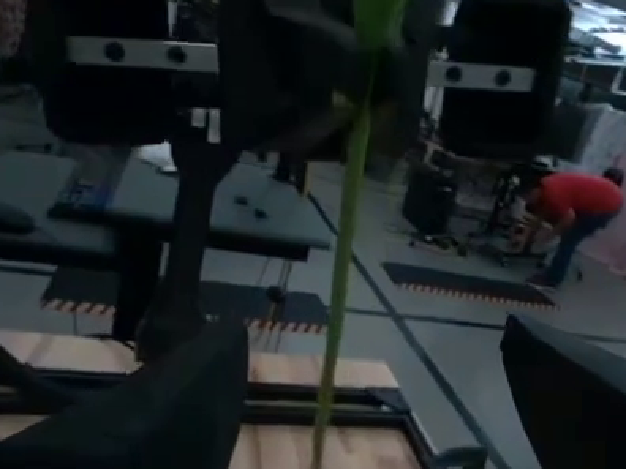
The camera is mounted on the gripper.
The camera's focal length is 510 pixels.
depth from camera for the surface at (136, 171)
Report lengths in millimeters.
1211 mm.
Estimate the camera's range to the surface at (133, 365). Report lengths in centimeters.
75.8 cm.
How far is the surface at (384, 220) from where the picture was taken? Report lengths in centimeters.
495.4 cm.
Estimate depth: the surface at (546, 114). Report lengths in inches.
7.7 in.
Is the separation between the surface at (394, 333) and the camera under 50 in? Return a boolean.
False
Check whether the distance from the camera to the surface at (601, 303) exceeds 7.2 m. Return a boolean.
False
